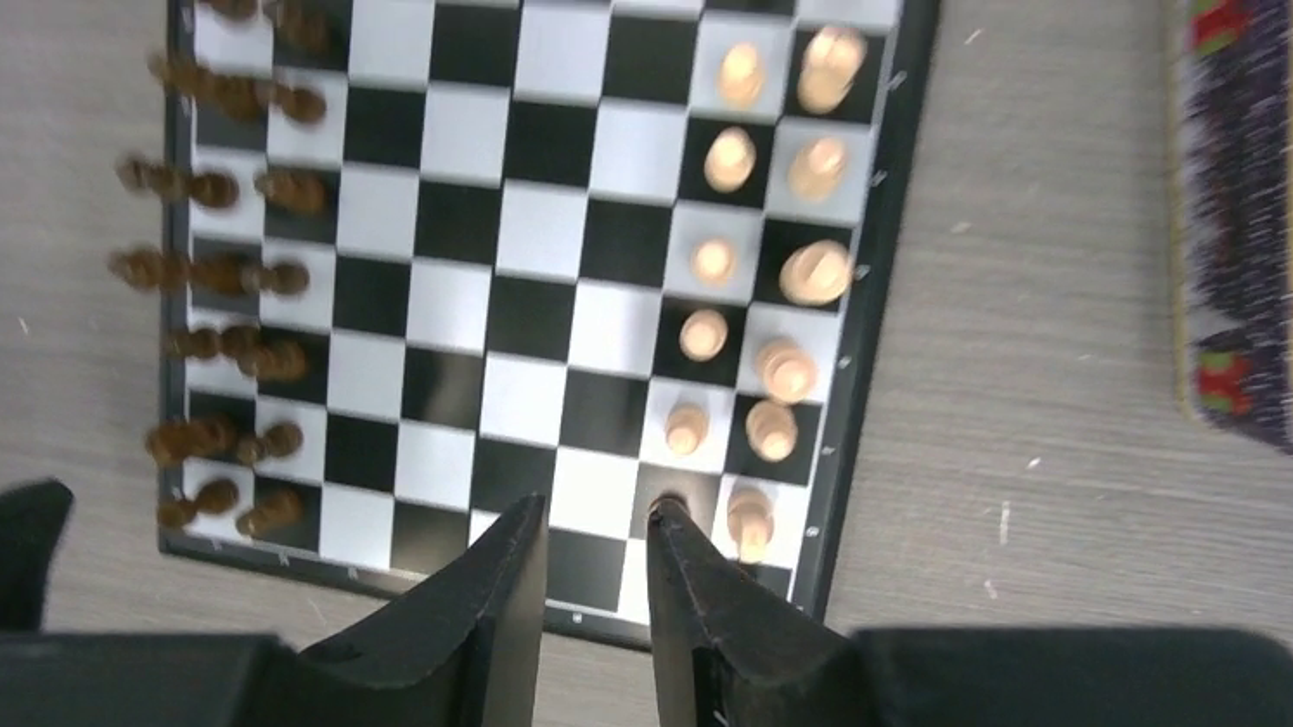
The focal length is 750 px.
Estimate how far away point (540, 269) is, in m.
0.28
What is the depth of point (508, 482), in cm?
29.3
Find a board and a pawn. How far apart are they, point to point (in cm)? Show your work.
Board: pixel (527, 116), depth ≈ 26.9 cm
Pawn: pixel (215, 497), depth ≈ 30.4 cm
Offset in the image plane ≈ 19.2 cm
Depth offset = 30.4 - 26.9 = 3.5 cm
Total distance = sqrt(offset in the image plane^2 + depth offset^2) = sqrt(19.2^2 + 3.5^2) = 19.5 cm
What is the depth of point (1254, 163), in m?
0.21
